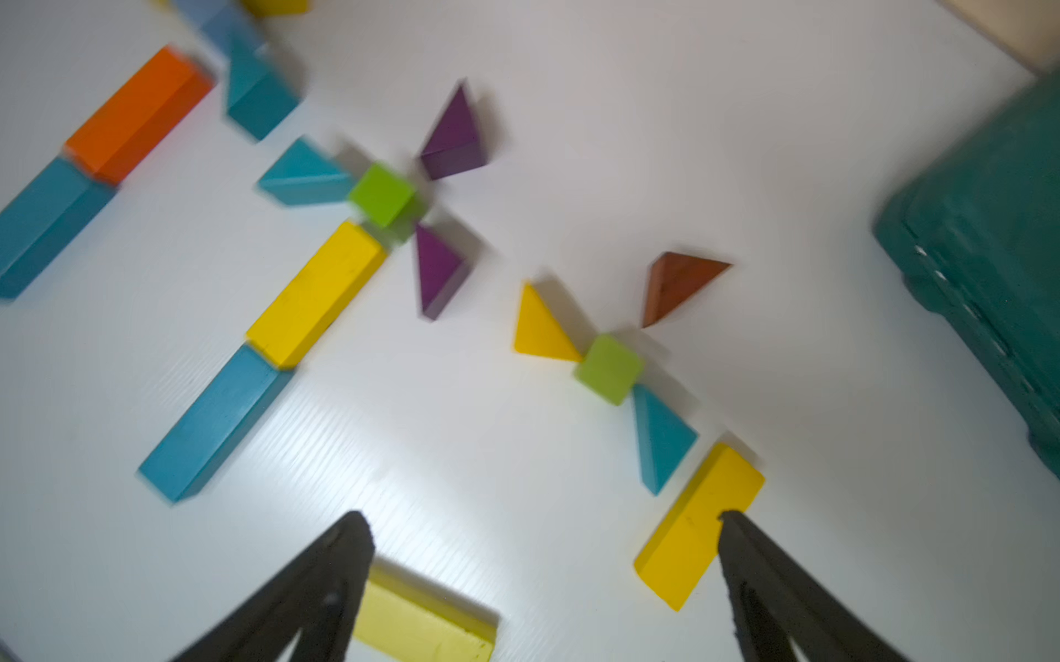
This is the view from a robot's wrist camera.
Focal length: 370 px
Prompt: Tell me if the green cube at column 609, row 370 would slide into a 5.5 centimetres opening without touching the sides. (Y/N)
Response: Y

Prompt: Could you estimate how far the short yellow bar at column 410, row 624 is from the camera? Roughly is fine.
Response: Maybe 21 centimetres.

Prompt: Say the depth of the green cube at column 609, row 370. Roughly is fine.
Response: Its depth is about 21 centimetres.

